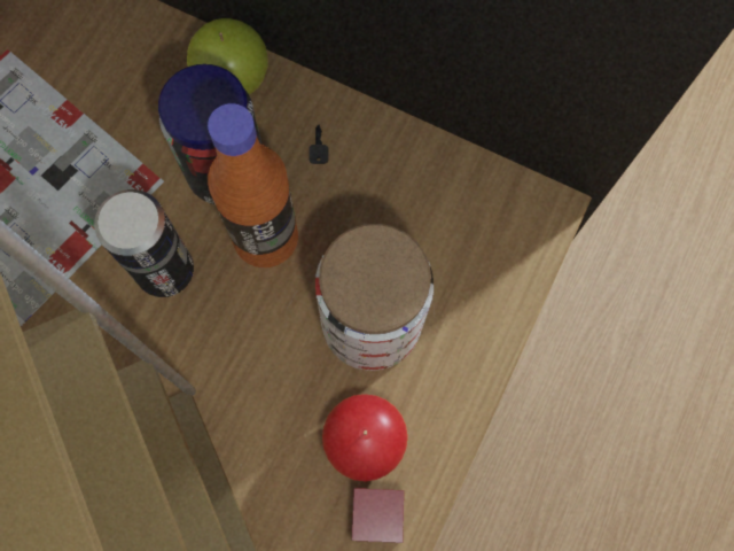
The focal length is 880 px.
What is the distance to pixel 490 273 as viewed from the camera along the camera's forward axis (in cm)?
79.1

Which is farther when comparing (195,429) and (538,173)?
(538,173)

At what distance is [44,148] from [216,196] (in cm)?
25.7

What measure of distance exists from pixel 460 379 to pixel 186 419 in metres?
0.24

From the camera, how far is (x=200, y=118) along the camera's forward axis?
68.2 centimetres

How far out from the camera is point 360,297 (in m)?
0.63

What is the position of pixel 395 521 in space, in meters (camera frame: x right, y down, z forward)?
(0.022, 0.194, 0.692)

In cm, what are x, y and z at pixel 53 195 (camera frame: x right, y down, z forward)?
(-28.9, -7.3, 80.6)

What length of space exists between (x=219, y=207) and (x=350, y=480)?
256 millimetres

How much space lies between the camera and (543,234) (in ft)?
2.63

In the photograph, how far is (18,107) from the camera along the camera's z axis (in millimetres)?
830

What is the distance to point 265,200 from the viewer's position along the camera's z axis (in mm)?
650

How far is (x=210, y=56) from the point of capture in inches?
30.53

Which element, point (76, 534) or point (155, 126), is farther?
point (155, 126)

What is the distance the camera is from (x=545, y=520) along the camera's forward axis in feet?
4.77

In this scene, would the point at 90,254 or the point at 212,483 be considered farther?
the point at 90,254

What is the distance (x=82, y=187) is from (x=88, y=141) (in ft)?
0.15
